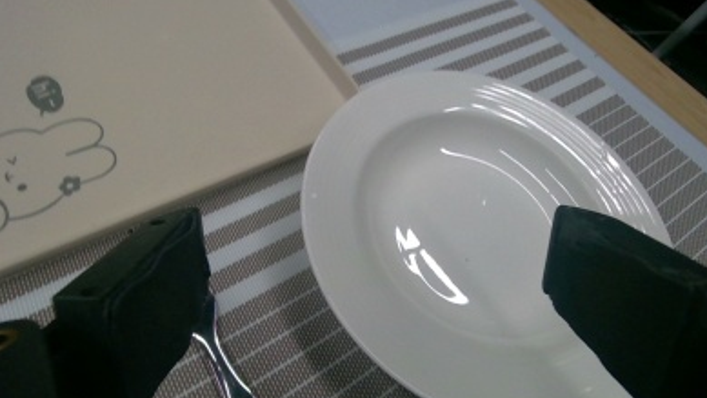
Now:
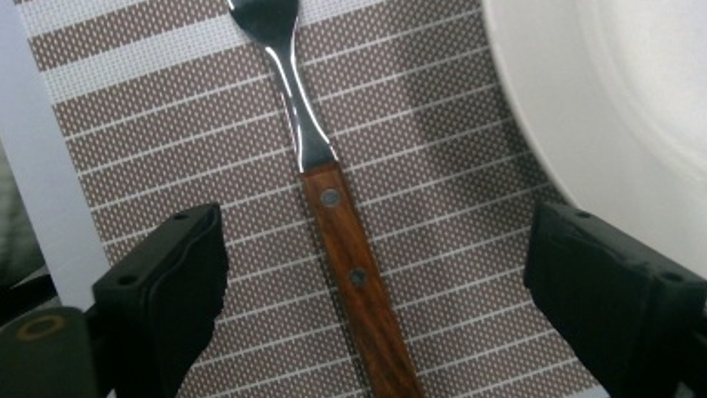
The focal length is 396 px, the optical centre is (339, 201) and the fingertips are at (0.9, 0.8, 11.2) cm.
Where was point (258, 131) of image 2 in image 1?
[197, 397]
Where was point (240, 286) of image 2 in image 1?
out of view
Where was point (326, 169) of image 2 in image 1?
out of view
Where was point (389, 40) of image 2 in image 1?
[278, 311]
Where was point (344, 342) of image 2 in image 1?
out of view
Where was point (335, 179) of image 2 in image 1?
out of view
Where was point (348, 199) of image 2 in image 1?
out of view
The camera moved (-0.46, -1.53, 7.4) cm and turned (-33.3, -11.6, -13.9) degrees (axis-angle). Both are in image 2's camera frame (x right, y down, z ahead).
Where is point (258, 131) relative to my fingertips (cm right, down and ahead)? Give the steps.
Same point in image 1: (197, 397)
Lens distortion: small, but the parallax is too slight for a reliable depth
Depth by eye ≈ 13.5 cm
Right of the camera = (x − centre x) × depth / focal length = (258 − 339) × 13.5 / 396 = -2.8 cm
Down from the camera = (y − centre y) × depth / focal length = (131 − 201) × 13.5 / 396 = -2.4 cm
Offset = (right, down, depth) − fingertips = (-2.8, -2.4, 13.5) − (0.9, 0.8, 11.2) = (-3.7, -3.2, 2.3) cm
If I closed now, would that point be between the fingertips? no
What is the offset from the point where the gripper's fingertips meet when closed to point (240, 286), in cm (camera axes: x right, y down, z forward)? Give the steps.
Same point in image 1: out of view, so can't triangulate
Depth by eye ≈ 14.0 cm
Right of the camera = (x − centre x) × depth / focal length = (240 − 339) × 14.0 / 396 = -3.5 cm
Down from the camera = (y − centre y) × depth / focal length = (286 − 201) × 14.0 / 396 = 3.0 cm
Offset = (right, down, depth) − fingertips = (-3.5, 3.0, 14.0) − (0.9, 0.8, 11.2) = (-4.4, 2.2, 2.8) cm
If I closed now, would that point be between the fingertips? no
